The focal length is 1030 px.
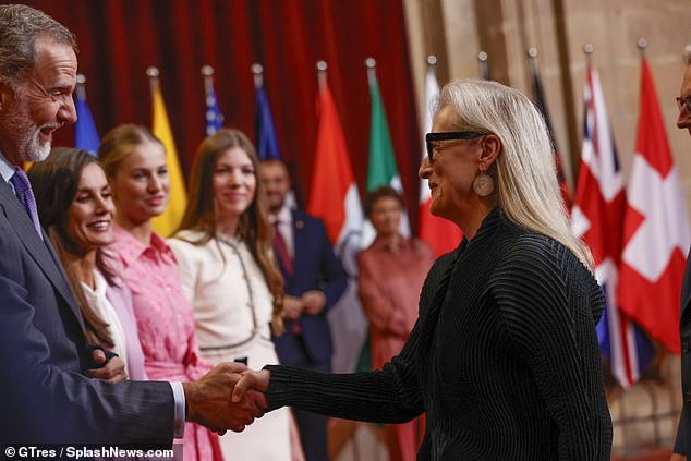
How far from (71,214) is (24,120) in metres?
1.15

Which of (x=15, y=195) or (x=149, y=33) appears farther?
(x=149, y=33)

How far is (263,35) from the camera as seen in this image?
7758 millimetres

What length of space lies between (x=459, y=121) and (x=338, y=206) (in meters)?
4.76

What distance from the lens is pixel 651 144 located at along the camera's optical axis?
24.1ft

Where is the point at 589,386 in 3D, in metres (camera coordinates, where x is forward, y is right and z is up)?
(2.35, 0.55, -0.35)

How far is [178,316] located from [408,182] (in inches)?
158

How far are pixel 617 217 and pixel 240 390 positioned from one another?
4.93 meters

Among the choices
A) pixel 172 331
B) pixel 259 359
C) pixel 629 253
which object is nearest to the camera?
pixel 172 331

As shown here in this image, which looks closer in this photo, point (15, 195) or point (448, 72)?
point (15, 195)

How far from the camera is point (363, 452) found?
7.73m

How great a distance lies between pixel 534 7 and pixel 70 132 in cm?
347

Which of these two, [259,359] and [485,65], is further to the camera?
[485,65]

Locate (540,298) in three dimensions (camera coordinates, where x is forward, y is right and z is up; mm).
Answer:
(2371, 446, -155)

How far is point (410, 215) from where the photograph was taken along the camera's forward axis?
26.1 ft

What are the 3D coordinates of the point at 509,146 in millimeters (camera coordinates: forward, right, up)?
(2551, 404, 207)

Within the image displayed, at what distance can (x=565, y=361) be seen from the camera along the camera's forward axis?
2.34 meters

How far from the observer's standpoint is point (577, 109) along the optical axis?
297 inches

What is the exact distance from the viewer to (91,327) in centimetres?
365

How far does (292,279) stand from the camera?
21.5 feet

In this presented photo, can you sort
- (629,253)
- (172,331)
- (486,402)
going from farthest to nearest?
(629,253)
(172,331)
(486,402)

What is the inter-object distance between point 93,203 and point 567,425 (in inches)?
87.8

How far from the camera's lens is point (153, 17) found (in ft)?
24.9
